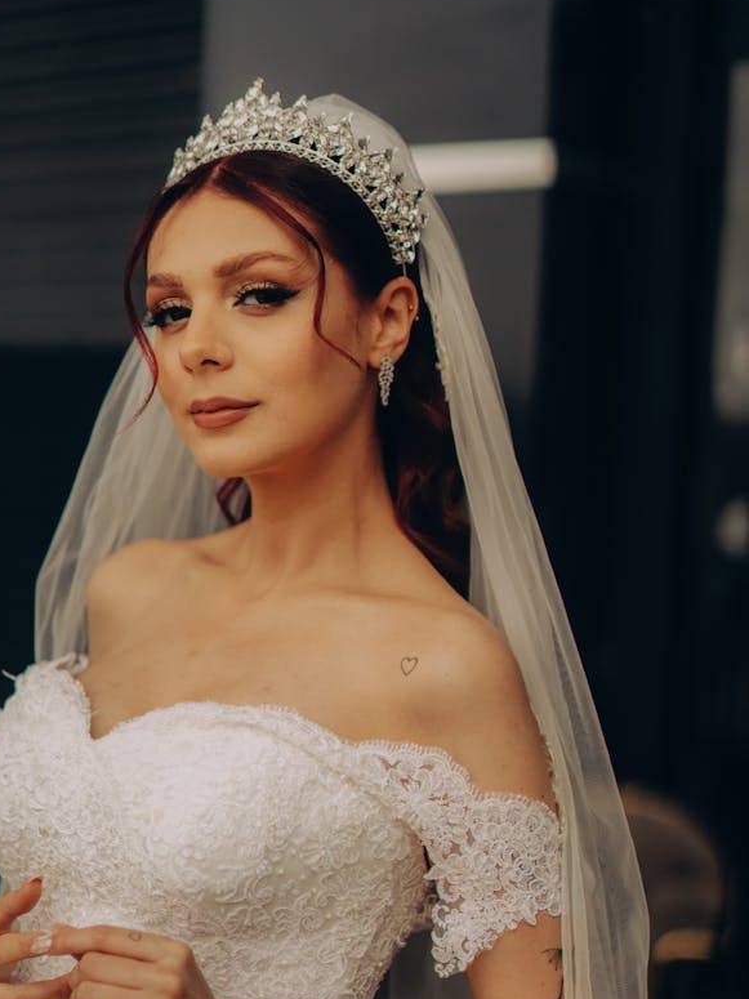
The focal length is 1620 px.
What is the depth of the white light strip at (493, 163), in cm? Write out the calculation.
Endpoints: (418, 171), (557, 163)
Physical size ≈ 32.4 cm
Apparent size = sqrt((557 - 418)^2 + (171 - 163)^2) = 139 px
Depth = focal length * physical size / apparent size = 1620 * 32.4 / 139 = 377.6 cm
